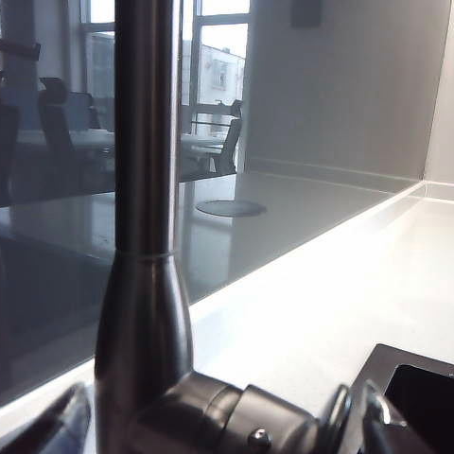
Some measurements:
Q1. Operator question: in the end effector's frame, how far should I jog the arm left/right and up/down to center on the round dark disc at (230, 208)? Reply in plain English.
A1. Aligning the claw with the round dark disc at (230, 208) in the gripper's own frame takes 2.6 centimeters to the left and 9.4 centimeters down.

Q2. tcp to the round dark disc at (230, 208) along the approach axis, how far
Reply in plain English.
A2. Along the gripper's pointing direction, the round dark disc at (230, 208) lies ahead of the fingertips by 28.6 centimeters.

